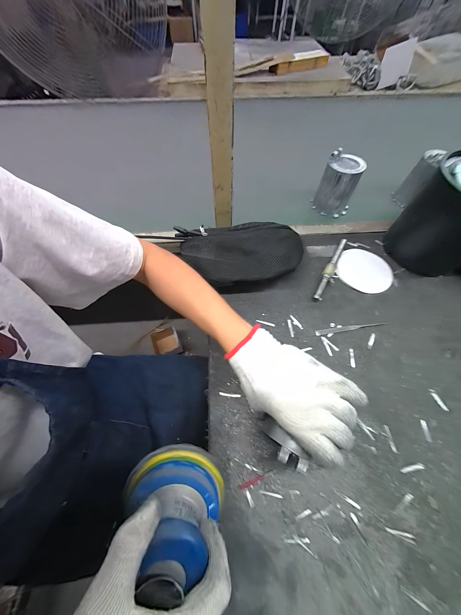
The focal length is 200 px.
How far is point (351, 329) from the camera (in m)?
0.403
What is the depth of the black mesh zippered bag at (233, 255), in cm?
43.5
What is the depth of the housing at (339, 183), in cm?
53.4
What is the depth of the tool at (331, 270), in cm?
46.3
